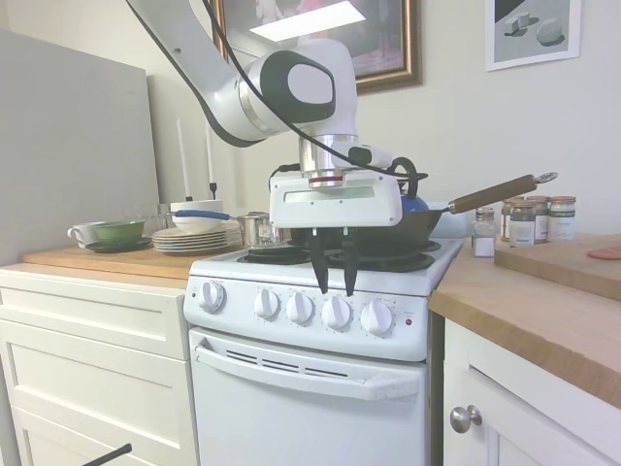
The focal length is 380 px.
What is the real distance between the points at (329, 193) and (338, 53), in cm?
18.5
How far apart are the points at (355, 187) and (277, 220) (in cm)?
13.5
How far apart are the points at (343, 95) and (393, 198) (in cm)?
15.2
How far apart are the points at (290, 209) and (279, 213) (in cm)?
2.0
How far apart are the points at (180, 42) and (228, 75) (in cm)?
7.1
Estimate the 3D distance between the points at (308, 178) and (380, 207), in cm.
11.7
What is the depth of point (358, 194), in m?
0.524
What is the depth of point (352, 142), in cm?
52.3
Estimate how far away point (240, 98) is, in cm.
47.3
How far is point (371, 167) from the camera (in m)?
0.497
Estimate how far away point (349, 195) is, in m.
0.530
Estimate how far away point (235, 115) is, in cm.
49.2
